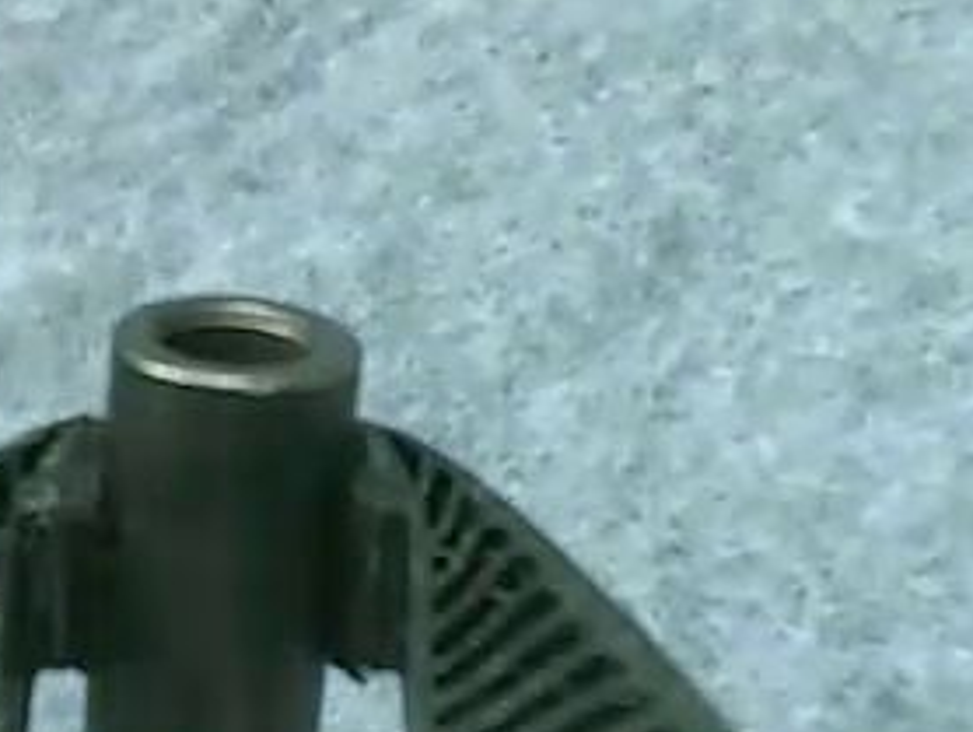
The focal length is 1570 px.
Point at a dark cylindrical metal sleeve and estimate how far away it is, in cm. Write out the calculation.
Location: (232, 436)
Opposite edges: (113, 554), (326, 567)
Size in the image = √((326 - 113)² + (567 - 554)²) = 213 px
Physical size ≈ 1.5 cm
Distance from the camera = focal length × physical size / size in the image = 1570 × 1.5 / 213 = 11.1 cm
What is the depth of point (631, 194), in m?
0.165
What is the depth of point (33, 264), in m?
0.180
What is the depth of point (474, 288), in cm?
16.7
